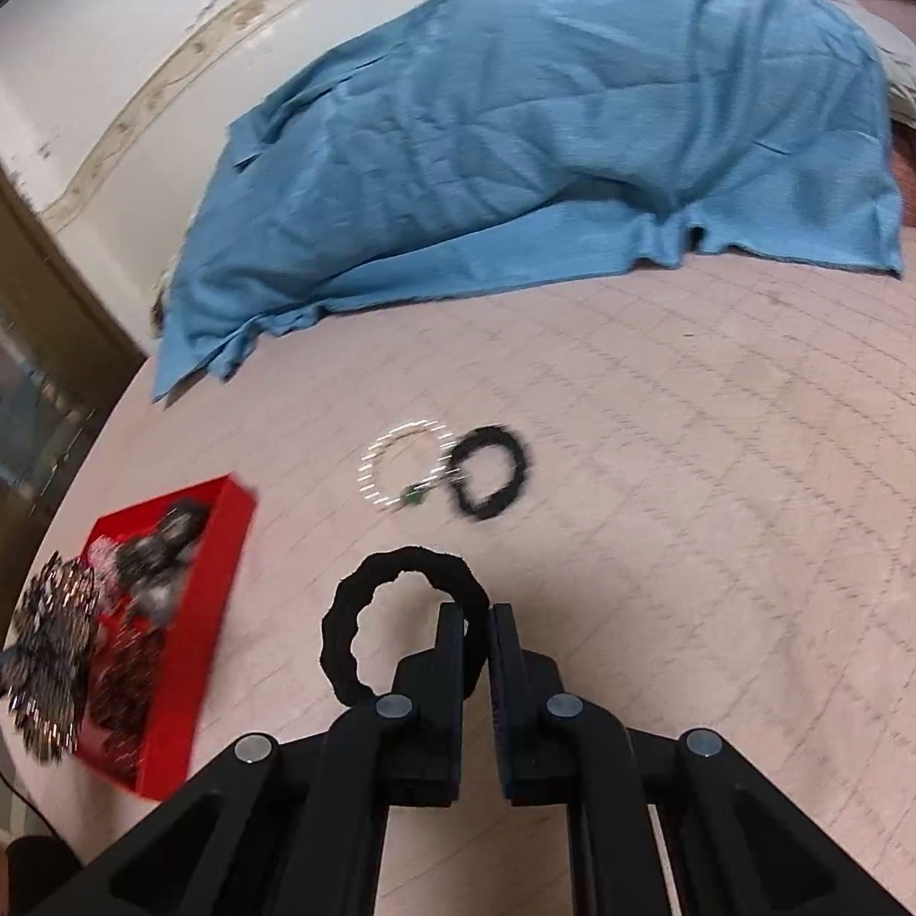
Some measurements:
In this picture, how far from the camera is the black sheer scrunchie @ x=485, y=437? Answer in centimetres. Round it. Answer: I'd say 27 cm.
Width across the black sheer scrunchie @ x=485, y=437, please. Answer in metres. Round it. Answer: roughly 0.05 m
